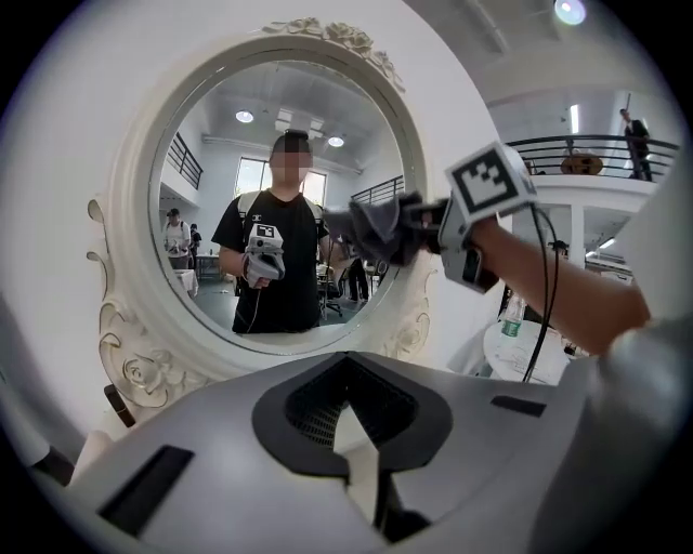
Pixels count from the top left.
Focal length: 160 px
Query: The surface at [447, 147] further away than the surface at [494, 220]?
a: Yes b: No
Result: a
Query: Is the surface at [439, 215] nearer to the point the photo was taken from than the surface at [439, 176]?
a: Yes b: No
Result: a
Query: Measure the surface at [439, 215] to the surface at [494, 220], straight line.
a: 10.0 cm b: 6.5 cm c: 15.3 cm
Result: b
Query: Distance of the surface at [265, 352] from the lens?
a: 22.9 cm b: 10.9 cm
Result: a
Query: What's the distance to the surface at [468, 281] from the camera position?
a: 29.2 cm b: 50.2 cm c: 17.0 cm
Result: c
Query: I'd like the distance from the camera to the surface at [426, 207].
a: 38.6 cm b: 9.5 cm c: 19.1 cm
Result: c
Query: Let me check the distance from the surface at [265, 352] to the surface at [439, 176].
a: 97.0 cm b: 49.5 cm
Result: b
Query: What's the as-the-crow-flies distance from the surface at [426, 207] to the surface at [468, 281]?
a: 5.3 cm b: 22.2 cm c: 10.8 cm d: 2.6 cm
Result: c
